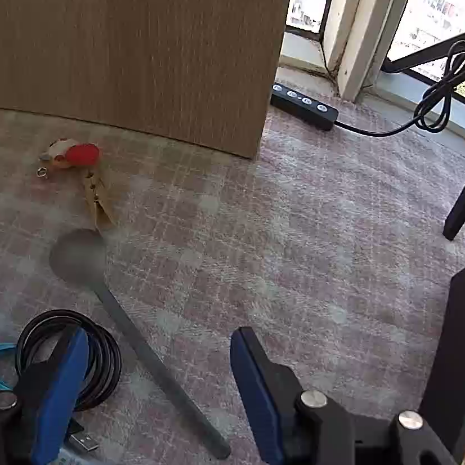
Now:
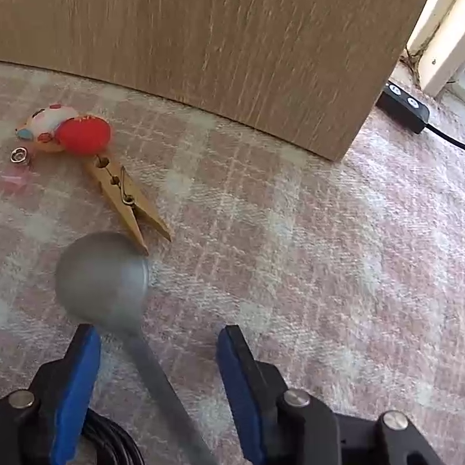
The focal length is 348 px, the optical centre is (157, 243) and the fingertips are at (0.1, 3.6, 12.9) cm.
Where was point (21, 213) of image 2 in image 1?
[44, 207]
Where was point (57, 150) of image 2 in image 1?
[65, 167]
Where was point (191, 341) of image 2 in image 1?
[150, 275]
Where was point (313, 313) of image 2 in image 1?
[234, 256]
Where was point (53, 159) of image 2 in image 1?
[63, 173]
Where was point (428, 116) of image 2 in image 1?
[336, 116]
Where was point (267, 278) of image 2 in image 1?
[199, 234]
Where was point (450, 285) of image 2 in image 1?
[358, 236]
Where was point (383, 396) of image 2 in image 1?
[297, 313]
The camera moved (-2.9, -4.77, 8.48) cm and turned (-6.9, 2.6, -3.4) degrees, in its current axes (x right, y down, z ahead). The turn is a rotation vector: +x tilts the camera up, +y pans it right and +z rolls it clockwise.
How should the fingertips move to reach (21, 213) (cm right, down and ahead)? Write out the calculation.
In image 1: (44, 207)
Lens distortion: small
Corrected for the turn = (44, 207) rotated by (6.9, -2.6, 3.4) degrees = (27, 156)
Disparity in y = 156 − 213 = -57 px
Pixels from centre = 156 − 243 = -87 px
Depth = (focal length × move down − pixels from centre × move ahead) ÷ disparity = (348 × (-4.77) − (-87) × 8.48) ÷ (-57) = (-1659.96 − (-737.76)) ÷ (-57) = -922.2 ÷ (-57) = 16.2 cm
Right of the camera ≈ -6.7 cm
Down from the camera ≈ -1.5 cm
Offset = (right, down, depth) − fingertips = (-6.7, -1.5, 16.2) − (0.1, 3.6, 12.9) = (-6.8, -5.1, 3.3) cm
Between the fingers? no
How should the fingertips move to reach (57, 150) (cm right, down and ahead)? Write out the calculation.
In image 1: (65, 167)
Lens distortion: small
Corrected for the turn = (65, 167) rotated by (6.9, -2.6, 3.4) degrees = (50, 114)
Disparity in y = 114 − 150 = -36 px
Pixels from centre = 114 − 243 = -129 px
Depth = (focal length × move down − pixels from centre × move ahead) ÷ disparity = (348 × (-4.77) − (-129) × 8.48) ÷ (-36) = (-1659.96 − (-1093.92)) ÷ (-36) = -566.04 ÷ (-36) = 15.7 cm
Right of the camera ≈ -4.8 cm
Down from the camera ≈ -4.5 cm
Offset = (right, down, depth) − fingertips = (-4.8, -4.5, 15.7) − (0.1, 3.6, 12.9) = (-4.9, -8.1, 2.8) cm
Between the fingers? no
